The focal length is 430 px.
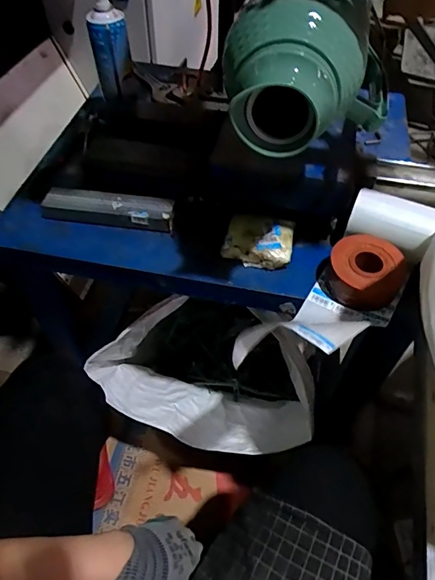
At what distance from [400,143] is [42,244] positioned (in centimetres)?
69.1

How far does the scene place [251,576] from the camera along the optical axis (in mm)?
445

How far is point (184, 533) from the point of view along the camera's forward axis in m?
0.560

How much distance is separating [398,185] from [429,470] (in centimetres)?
39.6

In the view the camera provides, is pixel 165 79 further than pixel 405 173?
Yes

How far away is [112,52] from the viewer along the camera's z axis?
791mm

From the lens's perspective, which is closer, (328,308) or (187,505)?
(328,308)

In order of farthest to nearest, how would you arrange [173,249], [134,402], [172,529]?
[134,402], [173,249], [172,529]

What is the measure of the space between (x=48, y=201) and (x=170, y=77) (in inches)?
18.39

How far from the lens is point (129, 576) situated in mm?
455

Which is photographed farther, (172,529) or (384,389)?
(384,389)

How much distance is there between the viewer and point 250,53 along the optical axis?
1.301 ft

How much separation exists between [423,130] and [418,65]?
0.353m

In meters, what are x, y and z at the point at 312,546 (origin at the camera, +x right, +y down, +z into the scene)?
(0.097, 0.262, 0.444)

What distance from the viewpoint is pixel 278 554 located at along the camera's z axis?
447 mm

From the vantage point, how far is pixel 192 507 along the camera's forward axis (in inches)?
35.85

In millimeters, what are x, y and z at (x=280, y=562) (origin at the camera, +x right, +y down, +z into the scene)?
(64, 278, 443)

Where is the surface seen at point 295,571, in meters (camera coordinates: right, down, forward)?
(0.079, 0.283, 0.437)

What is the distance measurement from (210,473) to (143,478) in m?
0.145

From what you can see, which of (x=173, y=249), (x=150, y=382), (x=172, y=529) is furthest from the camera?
(x=150, y=382)

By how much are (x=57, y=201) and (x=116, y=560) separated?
0.492 metres

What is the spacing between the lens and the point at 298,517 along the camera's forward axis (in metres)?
0.463

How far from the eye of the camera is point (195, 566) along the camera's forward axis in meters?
0.513
